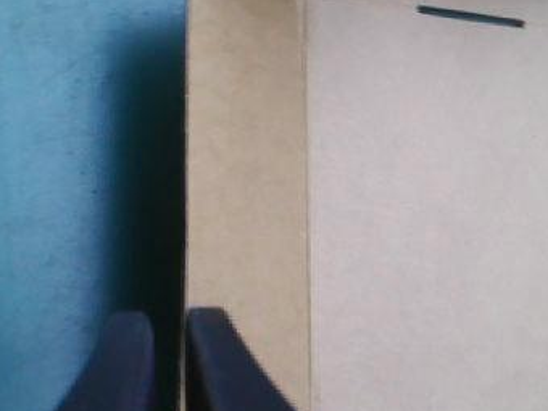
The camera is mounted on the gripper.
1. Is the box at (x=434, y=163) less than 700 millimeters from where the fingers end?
Yep
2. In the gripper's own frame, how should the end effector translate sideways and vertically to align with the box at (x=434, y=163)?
127 millimeters right and 61 millimeters down
